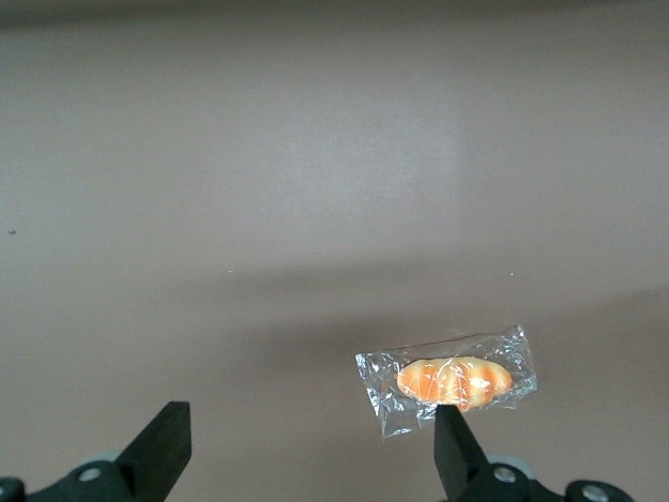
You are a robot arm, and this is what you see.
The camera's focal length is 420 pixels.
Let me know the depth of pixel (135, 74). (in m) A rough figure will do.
0.48 m, roughly.
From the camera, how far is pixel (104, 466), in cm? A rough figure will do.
Around 11 cm.
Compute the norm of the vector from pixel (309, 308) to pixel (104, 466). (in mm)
That's roughly 396 mm.
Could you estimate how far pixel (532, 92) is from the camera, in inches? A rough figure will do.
Estimated at 19 in.
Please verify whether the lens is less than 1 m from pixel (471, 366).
Yes.
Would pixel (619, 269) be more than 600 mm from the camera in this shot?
No.
